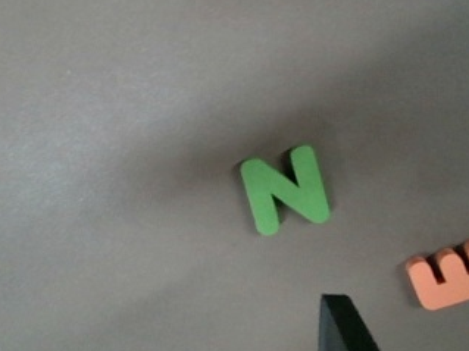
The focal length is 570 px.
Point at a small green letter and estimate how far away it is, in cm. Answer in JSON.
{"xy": [306, 196], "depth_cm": 22.5}
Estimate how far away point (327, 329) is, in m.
0.14
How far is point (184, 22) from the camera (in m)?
0.23
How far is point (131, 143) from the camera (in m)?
0.24
